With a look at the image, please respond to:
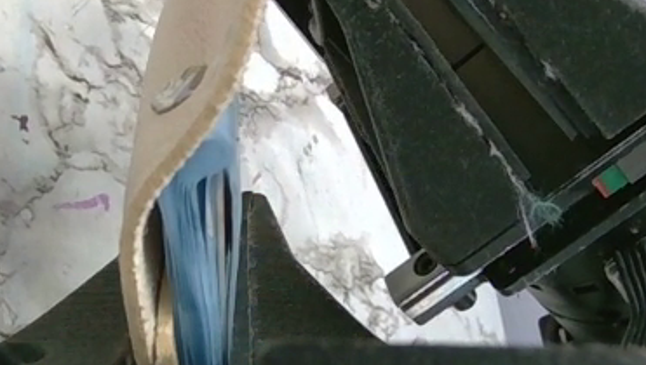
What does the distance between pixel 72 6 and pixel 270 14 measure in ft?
0.575

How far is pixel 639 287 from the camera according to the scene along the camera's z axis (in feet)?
0.609

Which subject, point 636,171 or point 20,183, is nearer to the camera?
point 636,171

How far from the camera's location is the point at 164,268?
0.074 metres

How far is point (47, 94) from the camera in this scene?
0.231m

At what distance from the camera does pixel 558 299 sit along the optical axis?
8.10 inches

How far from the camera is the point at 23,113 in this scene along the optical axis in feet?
0.719

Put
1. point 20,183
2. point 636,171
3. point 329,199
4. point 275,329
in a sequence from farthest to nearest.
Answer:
point 329,199
point 20,183
point 636,171
point 275,329

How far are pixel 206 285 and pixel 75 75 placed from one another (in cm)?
18.8

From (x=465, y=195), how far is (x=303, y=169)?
0.269m

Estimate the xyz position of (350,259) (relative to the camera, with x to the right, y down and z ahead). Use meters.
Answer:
(0.014, 0.042, 0.428)

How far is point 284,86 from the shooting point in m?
0.407

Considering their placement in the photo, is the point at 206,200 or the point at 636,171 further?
the point at 636,171

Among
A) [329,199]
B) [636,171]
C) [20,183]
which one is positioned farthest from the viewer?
[329,199]

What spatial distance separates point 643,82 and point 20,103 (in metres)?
0.170

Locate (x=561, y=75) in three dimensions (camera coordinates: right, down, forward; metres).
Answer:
(0.039, -0.018, 0.127)

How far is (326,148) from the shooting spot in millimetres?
438

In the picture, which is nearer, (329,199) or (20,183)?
(20,183)

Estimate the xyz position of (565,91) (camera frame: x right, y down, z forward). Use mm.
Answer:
(40, -16, 130)

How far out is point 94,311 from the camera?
0.280 ft

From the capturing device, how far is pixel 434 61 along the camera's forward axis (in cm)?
12.2

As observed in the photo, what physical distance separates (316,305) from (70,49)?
18.7cm

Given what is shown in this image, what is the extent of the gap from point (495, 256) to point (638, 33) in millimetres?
46
